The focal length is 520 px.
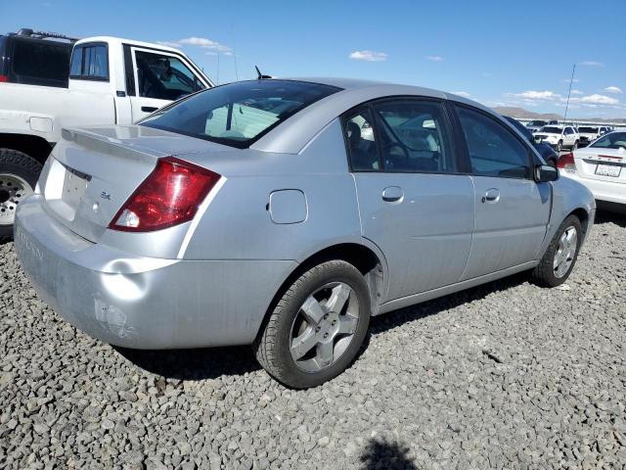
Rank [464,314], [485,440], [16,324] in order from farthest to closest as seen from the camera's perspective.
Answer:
[464,314] > [16,324] > [485,440]

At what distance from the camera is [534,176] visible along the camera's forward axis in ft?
13.1

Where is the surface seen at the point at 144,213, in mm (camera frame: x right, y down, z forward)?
(-705, -88, 2178)

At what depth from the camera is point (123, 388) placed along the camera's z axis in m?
2.66

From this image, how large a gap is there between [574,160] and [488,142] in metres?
5.35

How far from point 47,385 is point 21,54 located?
674 cm

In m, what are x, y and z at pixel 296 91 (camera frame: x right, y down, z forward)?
(-0.10, -0.84, 3.07)

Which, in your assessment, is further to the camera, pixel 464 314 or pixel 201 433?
pixel 464 314

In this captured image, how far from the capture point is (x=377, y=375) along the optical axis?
303 centimetres

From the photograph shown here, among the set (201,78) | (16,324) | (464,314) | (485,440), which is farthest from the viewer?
(201,78)

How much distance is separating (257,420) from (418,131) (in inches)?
76.9

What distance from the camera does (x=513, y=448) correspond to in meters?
2.54

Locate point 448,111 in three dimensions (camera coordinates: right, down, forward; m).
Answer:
(0.90, -0.82, 3.45)

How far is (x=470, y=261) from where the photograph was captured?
3559 millimetres

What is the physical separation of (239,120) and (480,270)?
80.1 inches

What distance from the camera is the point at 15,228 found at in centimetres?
288

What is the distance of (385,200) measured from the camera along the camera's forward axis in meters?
2.84

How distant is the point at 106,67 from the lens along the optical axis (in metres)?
5.95

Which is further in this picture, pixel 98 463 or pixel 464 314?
pixel 464 314

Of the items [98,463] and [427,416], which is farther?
[427,416]

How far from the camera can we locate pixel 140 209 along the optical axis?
7.18ft

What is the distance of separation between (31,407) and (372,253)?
1833 mm

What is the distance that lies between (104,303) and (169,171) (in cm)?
61
